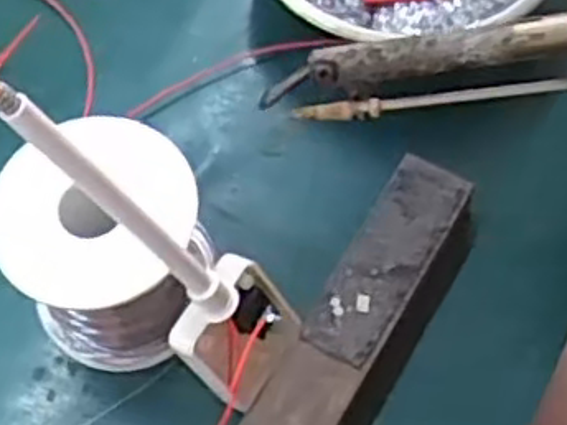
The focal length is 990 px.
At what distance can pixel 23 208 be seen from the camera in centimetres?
30.6

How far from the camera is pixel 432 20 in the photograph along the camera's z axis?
40.4 centimetres

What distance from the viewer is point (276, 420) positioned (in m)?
0.33

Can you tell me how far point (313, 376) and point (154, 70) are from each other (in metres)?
0.15

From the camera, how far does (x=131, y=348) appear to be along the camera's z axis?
13.79 inches

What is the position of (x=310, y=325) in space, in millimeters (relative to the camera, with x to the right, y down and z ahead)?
(9, 38, 340)

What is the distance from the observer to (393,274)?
1.141 feet

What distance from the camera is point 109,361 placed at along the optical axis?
0.35m

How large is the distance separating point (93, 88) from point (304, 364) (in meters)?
0.15

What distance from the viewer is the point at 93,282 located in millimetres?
300

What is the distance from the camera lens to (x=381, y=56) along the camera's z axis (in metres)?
0.33

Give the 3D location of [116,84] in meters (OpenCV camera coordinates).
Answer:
(-0.070, -0.054, 0.412)

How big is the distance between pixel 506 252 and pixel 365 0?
0.12 meters

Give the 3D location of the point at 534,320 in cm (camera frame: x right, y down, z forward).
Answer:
(8.9, 3.8, 36.2)

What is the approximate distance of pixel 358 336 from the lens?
0.34 metres

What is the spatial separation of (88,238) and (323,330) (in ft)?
0.29
